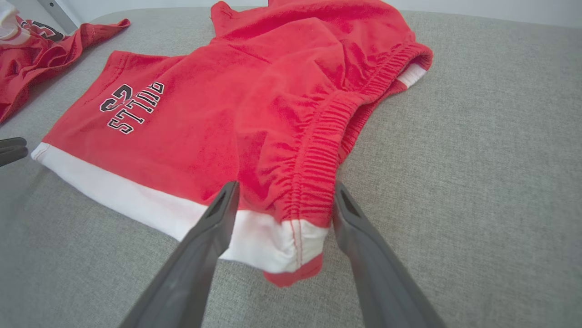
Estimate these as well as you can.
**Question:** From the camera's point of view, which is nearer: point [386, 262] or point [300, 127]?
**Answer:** point [386, 262]

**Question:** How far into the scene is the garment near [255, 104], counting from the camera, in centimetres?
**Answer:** 14.1 cm

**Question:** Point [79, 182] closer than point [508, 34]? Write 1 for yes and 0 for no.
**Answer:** 1

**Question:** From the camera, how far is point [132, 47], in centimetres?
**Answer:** 28.9 cm

